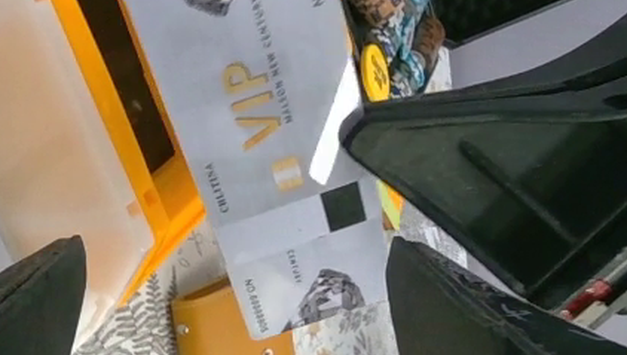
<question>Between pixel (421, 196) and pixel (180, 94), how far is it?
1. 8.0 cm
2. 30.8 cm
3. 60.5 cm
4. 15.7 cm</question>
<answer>1</answer>
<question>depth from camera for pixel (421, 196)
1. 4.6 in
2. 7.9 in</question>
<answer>2</answer>
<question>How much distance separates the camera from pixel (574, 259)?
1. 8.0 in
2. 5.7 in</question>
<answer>1</answer>
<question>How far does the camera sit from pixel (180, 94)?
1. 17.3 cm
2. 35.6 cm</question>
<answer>1</answer>
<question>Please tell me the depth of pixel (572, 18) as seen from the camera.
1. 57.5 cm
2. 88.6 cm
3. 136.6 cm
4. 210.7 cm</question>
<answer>2</answer>
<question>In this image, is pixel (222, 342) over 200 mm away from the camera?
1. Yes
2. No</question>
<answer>1</answer>
